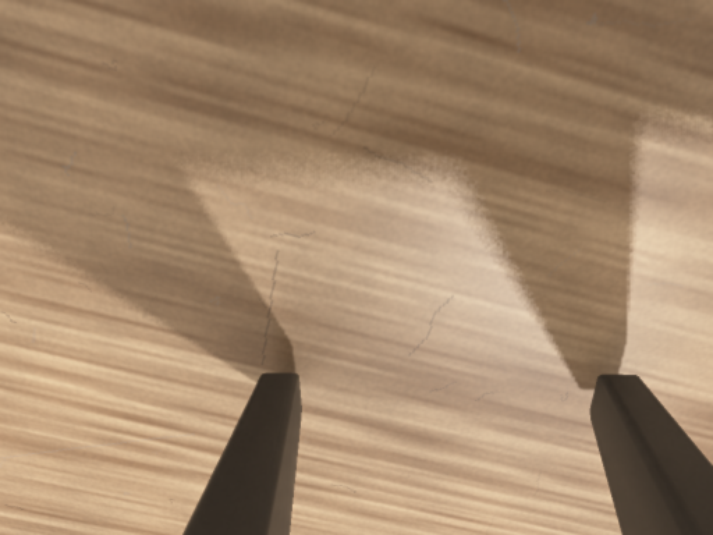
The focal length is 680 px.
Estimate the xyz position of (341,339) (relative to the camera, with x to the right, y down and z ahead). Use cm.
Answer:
(-0.2, 1.1, 10.1)

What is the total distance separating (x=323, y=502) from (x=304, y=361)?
0.109ft

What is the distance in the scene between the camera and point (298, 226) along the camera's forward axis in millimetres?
91

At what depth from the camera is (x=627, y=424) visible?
0.09m

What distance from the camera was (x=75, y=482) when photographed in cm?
12.1

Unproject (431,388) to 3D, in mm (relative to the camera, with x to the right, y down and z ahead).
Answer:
(12, 19, 106)

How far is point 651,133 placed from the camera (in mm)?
82

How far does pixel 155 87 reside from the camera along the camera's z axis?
0.08 meters

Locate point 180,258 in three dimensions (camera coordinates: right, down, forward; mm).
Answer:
(-24, -1, 94)

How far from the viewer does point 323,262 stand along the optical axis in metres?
0.09

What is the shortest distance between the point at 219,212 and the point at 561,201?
1.76 inches

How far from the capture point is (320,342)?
101 mm

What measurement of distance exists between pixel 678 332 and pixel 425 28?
5.8 cm

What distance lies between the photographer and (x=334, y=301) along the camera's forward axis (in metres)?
0.10

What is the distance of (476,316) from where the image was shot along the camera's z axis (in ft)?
0.32
